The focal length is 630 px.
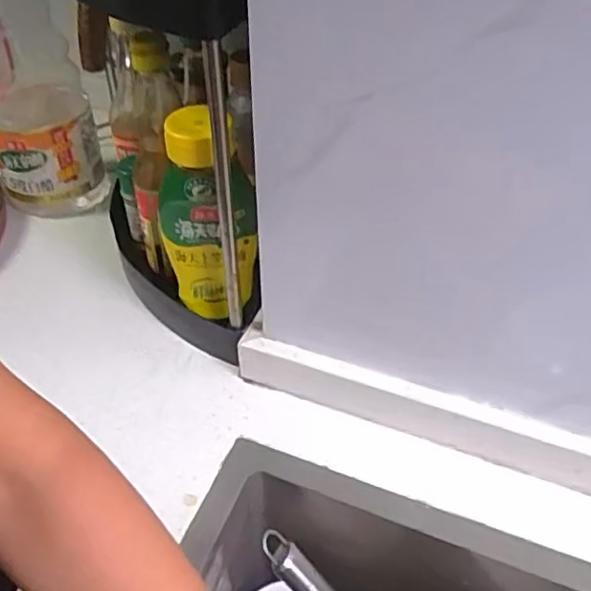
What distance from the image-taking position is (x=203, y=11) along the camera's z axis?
375mm

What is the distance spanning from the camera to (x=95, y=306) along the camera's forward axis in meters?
0.653

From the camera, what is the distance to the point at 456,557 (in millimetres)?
469

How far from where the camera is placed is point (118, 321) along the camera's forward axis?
628 mm

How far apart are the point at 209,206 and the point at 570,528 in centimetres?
35.5

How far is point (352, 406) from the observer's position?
539mm

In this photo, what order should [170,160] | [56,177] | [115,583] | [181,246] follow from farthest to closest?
[56,177]
[181,246]
[170,160]
[115,583]

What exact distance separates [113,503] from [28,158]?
1.613ft

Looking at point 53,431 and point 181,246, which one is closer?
point 53,431

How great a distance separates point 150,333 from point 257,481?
18.3cm

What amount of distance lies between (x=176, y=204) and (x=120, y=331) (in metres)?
0.183

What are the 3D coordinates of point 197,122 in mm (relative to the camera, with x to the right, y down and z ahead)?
(-73, -129, 462)

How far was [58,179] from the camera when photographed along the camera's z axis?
718mm

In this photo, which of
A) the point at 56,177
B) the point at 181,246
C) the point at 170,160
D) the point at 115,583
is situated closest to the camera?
the point at 115,583

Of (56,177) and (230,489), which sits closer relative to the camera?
(230,489)

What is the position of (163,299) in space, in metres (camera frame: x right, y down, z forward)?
(-0.124, 0.004, 0.585)

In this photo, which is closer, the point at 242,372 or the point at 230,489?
the point at 230,489

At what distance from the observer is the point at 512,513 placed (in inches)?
18.78

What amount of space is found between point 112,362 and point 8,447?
0.292m

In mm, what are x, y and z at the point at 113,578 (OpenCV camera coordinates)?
(-88, 136, 306)

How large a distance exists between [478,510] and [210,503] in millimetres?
200

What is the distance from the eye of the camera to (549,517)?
47.5 centimetres

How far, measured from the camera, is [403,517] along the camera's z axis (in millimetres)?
481
